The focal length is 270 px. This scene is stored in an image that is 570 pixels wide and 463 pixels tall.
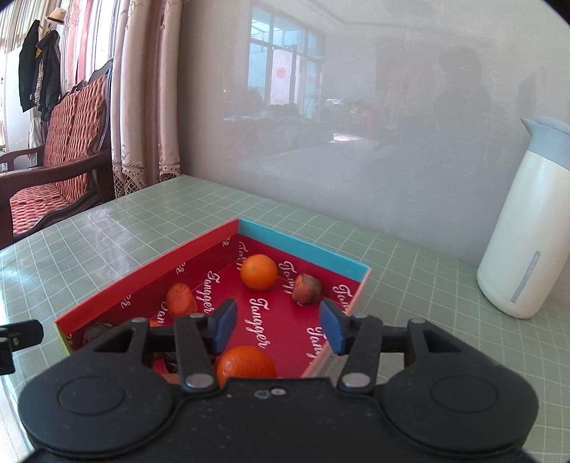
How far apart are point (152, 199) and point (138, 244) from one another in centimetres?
17.6

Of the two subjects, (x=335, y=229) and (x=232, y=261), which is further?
(x=335, y=229)

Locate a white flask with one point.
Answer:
[524,228]

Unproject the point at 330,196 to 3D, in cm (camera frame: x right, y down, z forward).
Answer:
(9.5, -8.9, 49.5)

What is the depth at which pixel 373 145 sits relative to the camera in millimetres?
414

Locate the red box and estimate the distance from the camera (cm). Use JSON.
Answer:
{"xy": [149, 281], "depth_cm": 22.7}

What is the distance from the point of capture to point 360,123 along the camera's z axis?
0.410m

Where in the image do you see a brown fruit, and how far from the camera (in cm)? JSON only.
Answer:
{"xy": [307, 289], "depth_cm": 26.3}

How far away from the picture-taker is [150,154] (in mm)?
637

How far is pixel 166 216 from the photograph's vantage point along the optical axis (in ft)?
1.421

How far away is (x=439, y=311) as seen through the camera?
0.271m

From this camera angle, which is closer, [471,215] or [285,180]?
[471,215]

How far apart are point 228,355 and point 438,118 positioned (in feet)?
1.404

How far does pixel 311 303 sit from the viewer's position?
275 millimetres

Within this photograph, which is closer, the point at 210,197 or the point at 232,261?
the point at 232,261

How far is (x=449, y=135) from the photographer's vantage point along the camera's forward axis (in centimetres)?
33.2

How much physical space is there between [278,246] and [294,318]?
0.083 metres

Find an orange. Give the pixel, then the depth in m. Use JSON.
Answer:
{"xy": [246, 367], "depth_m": 0.166}

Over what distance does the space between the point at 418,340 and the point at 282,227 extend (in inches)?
14.14

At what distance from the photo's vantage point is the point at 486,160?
30.8 cm

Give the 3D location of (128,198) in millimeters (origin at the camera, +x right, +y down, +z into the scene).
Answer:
(-321, -93, 493)
